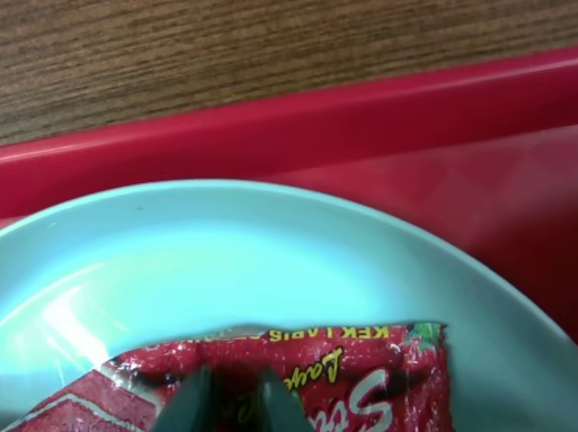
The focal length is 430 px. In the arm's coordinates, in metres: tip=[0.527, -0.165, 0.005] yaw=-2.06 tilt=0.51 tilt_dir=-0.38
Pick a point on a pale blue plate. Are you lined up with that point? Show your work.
Pale blue plate: pixel (144, 263)
Where the gripper would land: (232, 386)
Error right in the image: about -0.020 m
Error up in the image: about 0.027 m
Image right, in the arm's axes = (cos(yaw), sin(yaw)) = (cos(-2.06), sin(-2.06)) = (-0.470, -0.883)
Image up, in the arm's axes = (-sin(yaw), cos(yaw)) = (0.883, -0.470)
Move = error right * image right + error up * image up = -0.020 * (-0.470, -0.883) + 0.027 * (0.883, -0.470) = (0.033, 0.005) m
Target = tip + move = (0.527, -0.165) + (0.033, 0.005) = (0.560, -0.160) m
Distance to move = sqrt(0.033^2 + 0.005^2) = 0.033 m
Lined up (within 0.02 m)? 0.033 >= 0.02, so no
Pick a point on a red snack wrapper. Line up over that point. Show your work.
Red snack wrapper: pixel (365, 373)
Where the gripper would land: (232, 386)
Error right in the image: about 0.028 m
Error up in the image: about 0.005 m
Image right, in the arm's axes = (cos(yaw), sin(yaw)) = (cos(-2.06), sin(-2.06)) = (-0.470, -0.883)
Image up, in the arm's axes = (-sin(yaw), cos(yaw)) = (0.883, -0.470)
Move = error right * image right + error up * image up = 0.028 * (-0.470, -0.883) + 0.005 * (0.883, -0.470) = (-0.009, -0.027) m
Target = tip + move = (0.527, -0.165) + (-0.009, -0.027) = (0.518, -0.192) m
Distance to move = sqrt((-0.009)^2 + (-0.027)^2) = 0.028 m
Lined up before moving (within 0.02 m)? 0.028 >= 0.02, so no
